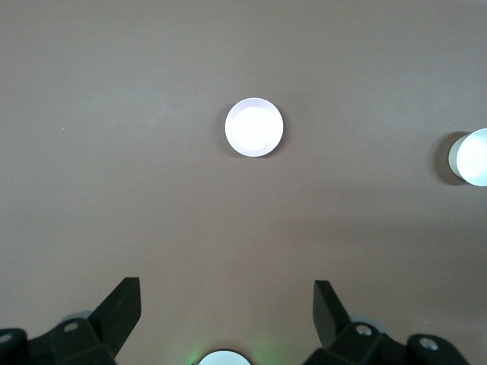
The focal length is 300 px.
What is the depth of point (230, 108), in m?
0.648
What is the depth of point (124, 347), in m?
0.743
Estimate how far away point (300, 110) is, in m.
0.644
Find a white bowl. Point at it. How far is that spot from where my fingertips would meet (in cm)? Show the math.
Where the fingertips would meet: at (227, 297), depth: about 16.4 cm
White bowl: at (254, 125), depth: about 64.9 cm
Forward = object depth - fingertip depth = 64.9 - 16.4 = 48.5 cm
Right of the fingertips: about 2.9 cm
Down from the fingertips: about -19.4 cm
Straight-line distance = sqrt(forward^2 + right^2 + down^2) = sqrt(48.5^2 + 2.9^2 + (-19.4)^2) = 52.3 cm
